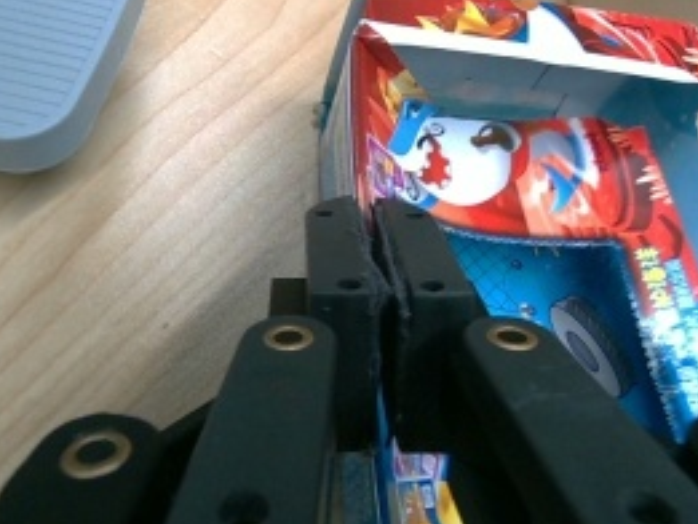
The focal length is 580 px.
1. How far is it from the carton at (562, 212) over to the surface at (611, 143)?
0.028 m
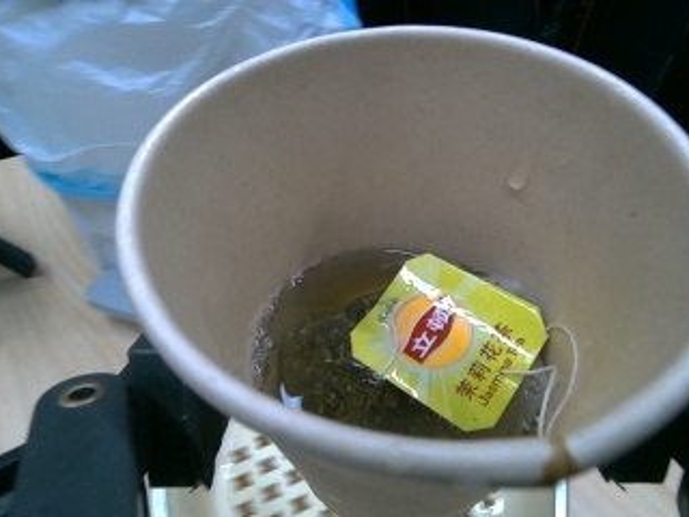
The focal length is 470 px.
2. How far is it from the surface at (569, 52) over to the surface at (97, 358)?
2.071 m
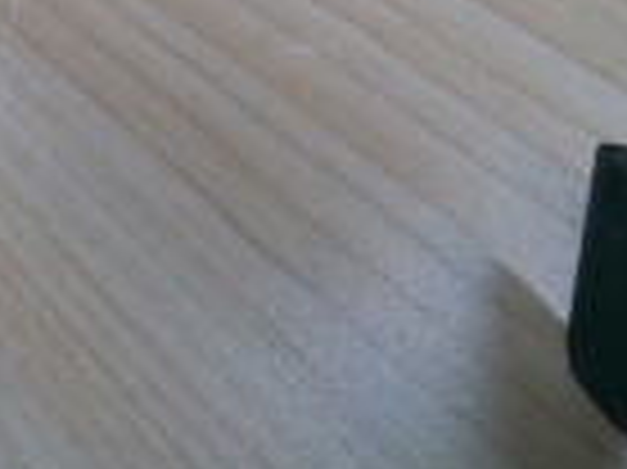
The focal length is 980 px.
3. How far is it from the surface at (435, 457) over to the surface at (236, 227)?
0.031 m
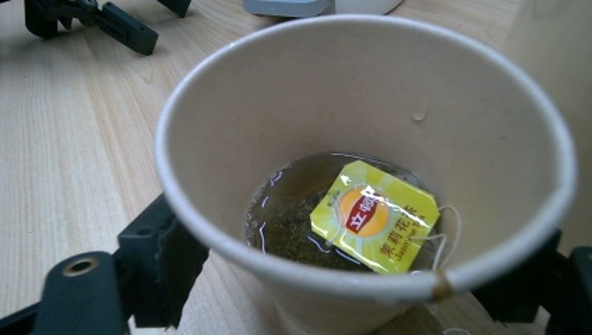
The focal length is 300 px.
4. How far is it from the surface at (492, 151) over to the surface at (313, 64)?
0.045 m
